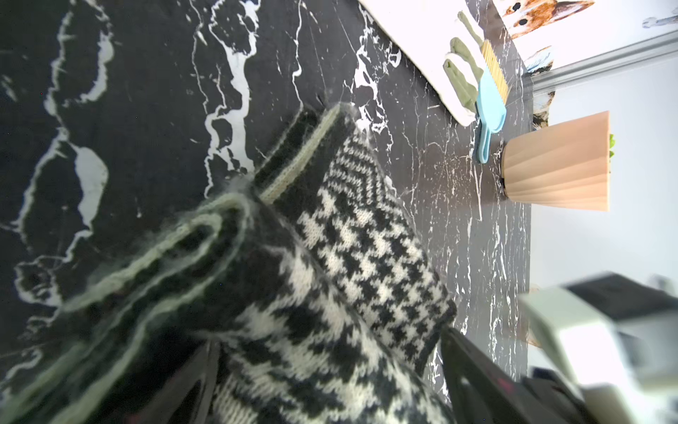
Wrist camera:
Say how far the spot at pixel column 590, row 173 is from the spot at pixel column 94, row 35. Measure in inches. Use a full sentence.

The spot at pixel column 94, row 35 lies at a distance from the spot at pixel column 590, row 173 of about 19.7 in.

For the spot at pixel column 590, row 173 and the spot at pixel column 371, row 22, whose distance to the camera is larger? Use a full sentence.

Between the spot at pixel column 371, row 22 and the spot at pixel column 590, row 173, the one that lies farther from the camera is the spot at pixel column 590, row 173.

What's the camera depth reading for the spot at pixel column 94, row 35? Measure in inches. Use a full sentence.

The distance between the lens and the spot at pixel column 94, row 35 is 3.5 in.

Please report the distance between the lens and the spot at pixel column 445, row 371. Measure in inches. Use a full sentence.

The picture puts the spot at pixel column 445, row 371 at a depth of 3.8 in.

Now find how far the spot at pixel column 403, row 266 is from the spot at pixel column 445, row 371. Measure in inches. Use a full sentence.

distance from the spot at pixel column 445, row 371 to the spot at pixel column 403, row 266 is roughly 3.0 in

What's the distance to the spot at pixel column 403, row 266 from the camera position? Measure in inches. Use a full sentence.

The depth of the spot at pixel column 403, row 266 is 6.6 in.

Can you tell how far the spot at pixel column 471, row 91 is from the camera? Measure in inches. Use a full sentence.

Relative to the camera, the spot at pixel column 471, row 91 sits at a depth of 11.2 in.

